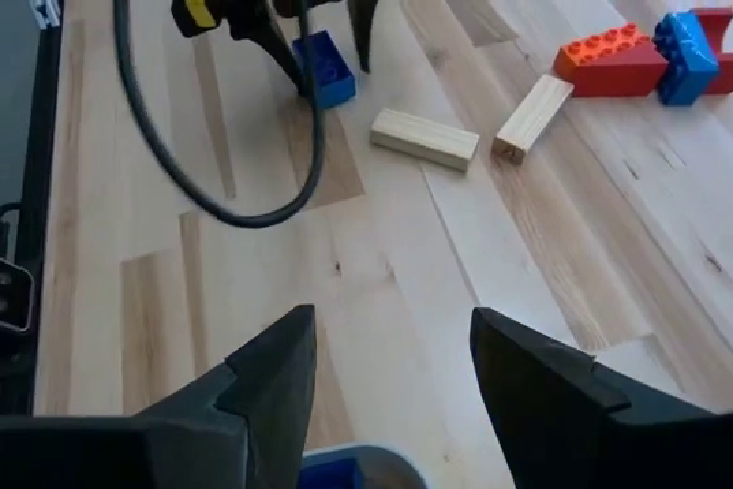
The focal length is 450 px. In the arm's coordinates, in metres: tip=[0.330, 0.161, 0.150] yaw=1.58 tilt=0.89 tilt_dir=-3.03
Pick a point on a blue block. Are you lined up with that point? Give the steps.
Blue block: at (680, 36)
Going straight down, the gripper lands at: (411, 420)
Offset right in the image ~ 0.208 m
Offset up in the image ~ 0.252 m
Image right, in the arm's axes = (cos(yaw), sin(yaw)) = (cos(1.58), sin(1.58)) = (-0.009, 1.000)
Image up, in the arm's axes = (-sin(yaw), cos(yaw)) = (-1.000, -0.009)
Move = offset right * image right + offset up * image up = 0.208 * (-0.009, 1.000) + 0.252 * (-1.000, -0.009) = (-0.254, 0.206) m
Target = tip + move = (0.330, 0.161) + (-0.254, 0.206) = (0.076, 0.367) m
Distance to move = sqrt((-0.254)**2 + 0.206**2) = 0.327 m
Lined up (within 0.02 m)? 0.327 >= 0.02, so no
